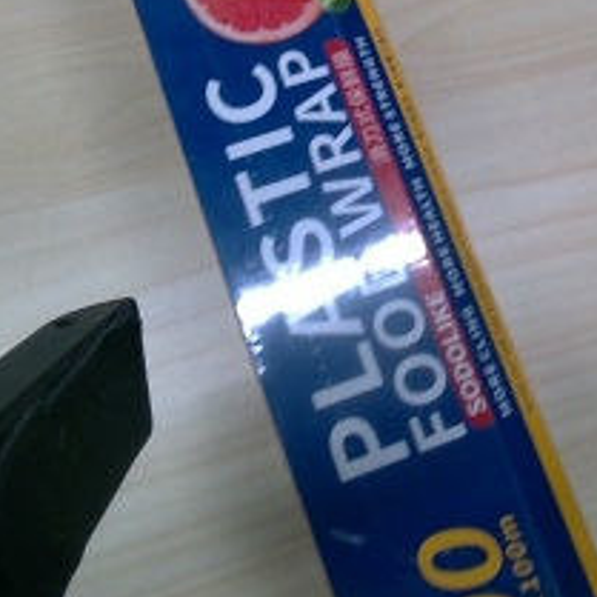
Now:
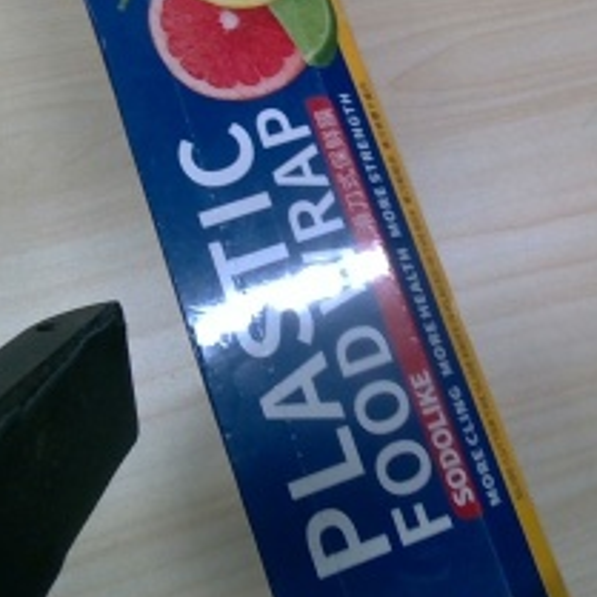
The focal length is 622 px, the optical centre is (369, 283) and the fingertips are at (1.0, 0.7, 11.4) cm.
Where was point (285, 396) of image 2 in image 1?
[309, 314]
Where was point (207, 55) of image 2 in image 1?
[231, 2]
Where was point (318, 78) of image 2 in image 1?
[335, 23]
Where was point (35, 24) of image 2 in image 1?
out of view
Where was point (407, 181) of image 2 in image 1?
[419, 119]
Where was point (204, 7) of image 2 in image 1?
out of view
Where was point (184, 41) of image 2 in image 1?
out of view
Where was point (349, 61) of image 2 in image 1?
[363, 7]
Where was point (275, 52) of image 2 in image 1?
out of view
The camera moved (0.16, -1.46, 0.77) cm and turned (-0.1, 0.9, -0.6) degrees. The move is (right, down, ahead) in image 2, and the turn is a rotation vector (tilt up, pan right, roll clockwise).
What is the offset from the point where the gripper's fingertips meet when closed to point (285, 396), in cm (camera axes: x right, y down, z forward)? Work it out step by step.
In image 1: (309, 314)
Lens distortion: small
With the camera's turn undone = (309, 314) rotated by (0.1, -0.9, 0.6) degrees = (299, 312)
Shift in y = 312 - 396 = -84 px
Pixels from centre = 312 - 283 = 29 px
Depth = (focal length * move down - pixels from centre * move ahead) / shift = (622 * (-1.46) - 29 * 0.77) / (-84) = (-908.12 - 22.33) / (-84) = -930.45 / (-84) = 11.1 cm
Right of the camera = (x - centre x) * depth / focal length = (285 - 369) * 11.1 / 622 = -1.5 cm
Down from the camera = (y - centre y) * depth / focal length = (396 - 283) * 11.1 / 622 = 2.0 cm
From the fingertips = (right, down, depth) - fingertips = (-1.5, 2.0, 11.1) - (1.0, 0.7, 11.4) = (-2.5, 1.3, -0.3) cm
Would closing now pinch that exact spot? maybe
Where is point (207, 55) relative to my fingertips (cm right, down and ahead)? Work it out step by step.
In image 1: (231, 2)
Lens distortion: small
With the camera's turn undone = (231, 2) rotated by (0.1, -0.9, 0.6) degrees = (224, -2)
Shift in y = -2 - 55 = -57 px
Pixels from centre = -2 - 283 = -285 px
Depth = (focal length * move down - pixels from centre * move ahead) / shift = (622 * (-1.46) - (-285) * 0.77) / (-57) = (-908.12 - (-219.45)) / (-57) = -688.67 / (-57) = 12.1 cm
Right of the camera = (x - centre x) * depth / focal length = (207 - 369) * 12.1 / 622 = -3.2 cm
Down from the camera = (y - centre y) * depth / focal length = (55 - 283) * 12.1 / 622 = -4.4 cm
From the fingertips = (right, down, depth) - fingertips = (-3.2, -4.4, 12.1) - (1.0, 0.7, 11.4) = (-4.2, -5.1, 0.7) cm
Would closing now pinch that exact spot? no
